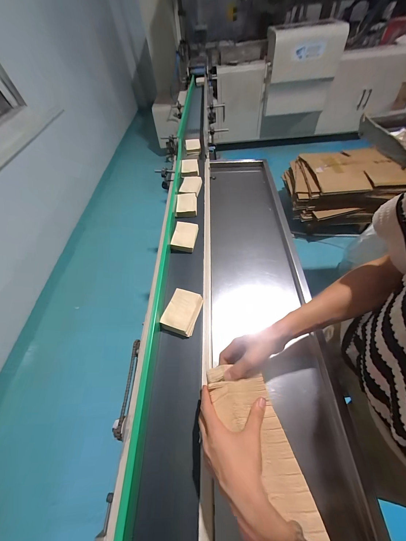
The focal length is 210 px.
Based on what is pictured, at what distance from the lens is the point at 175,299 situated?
1.762ft

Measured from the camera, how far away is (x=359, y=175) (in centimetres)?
148.5

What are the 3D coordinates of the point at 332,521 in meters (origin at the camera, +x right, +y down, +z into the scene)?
(0.259, 0.501, 0.424)

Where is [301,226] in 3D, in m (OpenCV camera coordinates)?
(0.767, -0.344, 1.649)

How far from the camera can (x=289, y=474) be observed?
306 millimetres

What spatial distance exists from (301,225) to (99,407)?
1.776 m

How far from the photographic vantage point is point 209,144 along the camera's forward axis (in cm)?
103.7

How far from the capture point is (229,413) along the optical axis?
35.2 centimetres

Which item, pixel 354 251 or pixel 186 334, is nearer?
pixel 186 334

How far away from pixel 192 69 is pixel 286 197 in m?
1.313

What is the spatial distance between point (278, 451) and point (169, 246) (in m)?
0.520

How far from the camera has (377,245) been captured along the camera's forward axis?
133.4cm

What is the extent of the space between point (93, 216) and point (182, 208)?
3.920 ft

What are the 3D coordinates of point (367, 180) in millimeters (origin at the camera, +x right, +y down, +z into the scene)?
(1125, -620, 1456)

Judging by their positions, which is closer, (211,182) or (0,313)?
(211,182)

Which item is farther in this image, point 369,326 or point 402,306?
point 369,326

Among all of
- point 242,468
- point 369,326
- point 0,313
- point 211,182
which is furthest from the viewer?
point 0,313

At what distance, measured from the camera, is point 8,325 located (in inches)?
42.11

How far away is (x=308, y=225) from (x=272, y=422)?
157.6 cm

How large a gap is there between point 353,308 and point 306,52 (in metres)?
2.656

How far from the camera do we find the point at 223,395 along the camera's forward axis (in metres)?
0.369

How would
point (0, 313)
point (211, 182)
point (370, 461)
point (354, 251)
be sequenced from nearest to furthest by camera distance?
point (370, 461) → point (211, 182) → point (0, 313) → point (354, 251)

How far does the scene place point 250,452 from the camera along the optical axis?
288 millimetres
